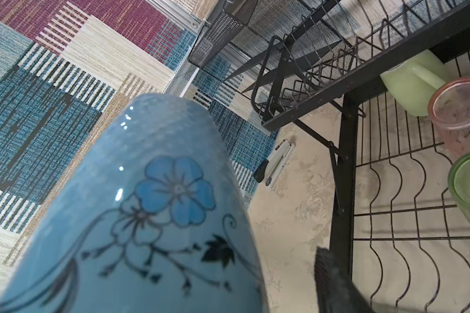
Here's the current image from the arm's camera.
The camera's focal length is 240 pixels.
Q: To measure how far the pale green mug is from the gripper, holding the tape's zero end at the gripper, which way would the tape run as seen from the camera, right or left?
A: right
Q: Would you be wrong to say the pale green mug is in neither the centre nor the left of the picture?
A: no
